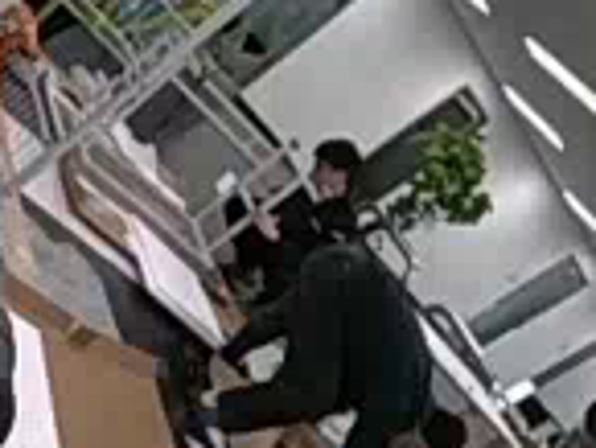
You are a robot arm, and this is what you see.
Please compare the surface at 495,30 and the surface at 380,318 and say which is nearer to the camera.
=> The surface at 380,318 is closer.
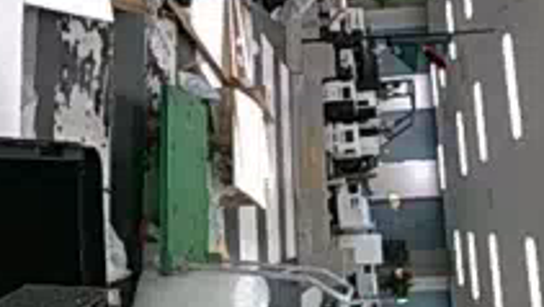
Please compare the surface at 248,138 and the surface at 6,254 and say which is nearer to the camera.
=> The surface at 6,254 is closer.
